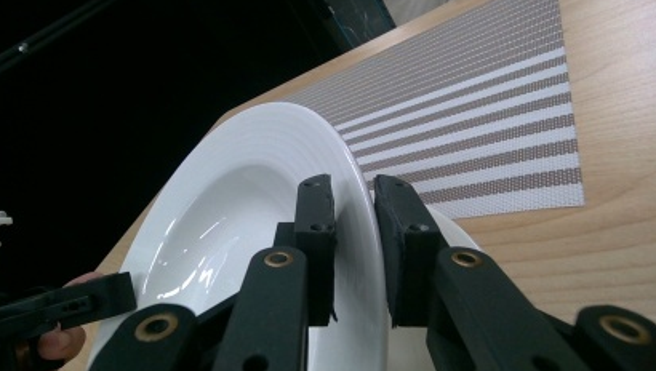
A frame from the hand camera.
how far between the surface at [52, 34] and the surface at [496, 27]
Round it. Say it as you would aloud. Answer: one hundred twenty-seven centimetres
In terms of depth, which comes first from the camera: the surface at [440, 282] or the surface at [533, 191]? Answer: the surface at [440, 282]
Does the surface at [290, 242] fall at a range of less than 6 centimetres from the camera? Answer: no
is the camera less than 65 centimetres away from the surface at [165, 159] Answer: no
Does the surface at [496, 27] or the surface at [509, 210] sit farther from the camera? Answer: the surface at [496, 27]
